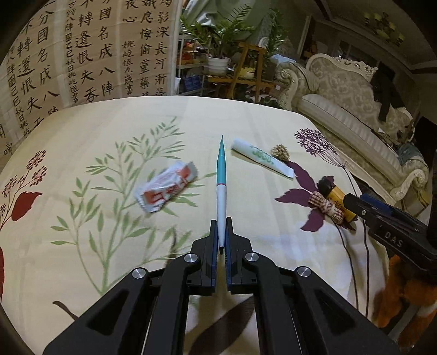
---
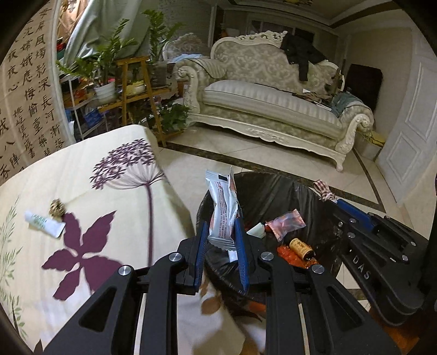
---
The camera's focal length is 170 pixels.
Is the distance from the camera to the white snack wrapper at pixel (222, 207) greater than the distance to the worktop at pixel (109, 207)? No
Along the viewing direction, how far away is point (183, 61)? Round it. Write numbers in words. Forty-six inches
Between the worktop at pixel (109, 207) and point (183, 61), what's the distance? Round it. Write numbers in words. Fifty-nine inches
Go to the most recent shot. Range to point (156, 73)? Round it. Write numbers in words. Thirty-seven inches
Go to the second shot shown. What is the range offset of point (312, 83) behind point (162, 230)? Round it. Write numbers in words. Fifty inches
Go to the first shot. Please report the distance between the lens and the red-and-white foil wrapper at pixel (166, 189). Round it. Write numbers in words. Six inches
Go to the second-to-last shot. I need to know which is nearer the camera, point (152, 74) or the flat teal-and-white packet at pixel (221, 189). The flat teal-and-white packet at pixel (221, 189)
